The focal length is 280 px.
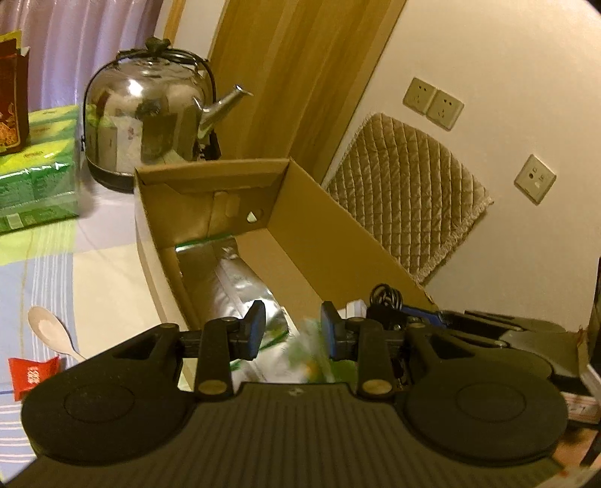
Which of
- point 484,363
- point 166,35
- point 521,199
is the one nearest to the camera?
point 484,363

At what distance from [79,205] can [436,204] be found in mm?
724

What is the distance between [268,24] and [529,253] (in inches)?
31.22

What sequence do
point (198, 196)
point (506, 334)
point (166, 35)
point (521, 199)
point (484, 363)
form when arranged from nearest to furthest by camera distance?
point (484, 363)
point (506, 334)
point (198, 196)
point (521, 199)
point (166, 35)

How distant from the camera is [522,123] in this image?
457 millimetres

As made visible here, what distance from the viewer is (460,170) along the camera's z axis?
22.31 inches

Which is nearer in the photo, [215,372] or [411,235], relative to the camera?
[215,372]

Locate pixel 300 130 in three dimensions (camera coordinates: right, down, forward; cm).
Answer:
(0.9, -31.8, 75.1)

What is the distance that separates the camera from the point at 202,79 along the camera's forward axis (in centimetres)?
38.7

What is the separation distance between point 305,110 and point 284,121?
69 mm

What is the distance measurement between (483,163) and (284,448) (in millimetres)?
731

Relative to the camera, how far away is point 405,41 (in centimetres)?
62.2

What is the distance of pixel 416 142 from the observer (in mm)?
645

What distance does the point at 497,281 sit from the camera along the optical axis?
579mm

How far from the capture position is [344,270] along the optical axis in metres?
0.342

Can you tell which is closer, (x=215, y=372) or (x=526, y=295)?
(x=215, y=372)

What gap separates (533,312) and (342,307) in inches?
22.04

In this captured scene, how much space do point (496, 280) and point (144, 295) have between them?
0.745 m

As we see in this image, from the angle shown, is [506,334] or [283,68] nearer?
[506,334]

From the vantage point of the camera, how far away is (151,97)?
34.5 cm

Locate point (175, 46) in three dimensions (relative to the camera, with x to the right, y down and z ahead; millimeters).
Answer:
(-359, -579, 624)

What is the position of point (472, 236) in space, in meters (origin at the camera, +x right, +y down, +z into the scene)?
(0.448, -0.016, 0.618)

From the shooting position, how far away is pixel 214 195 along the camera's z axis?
1.107 feet
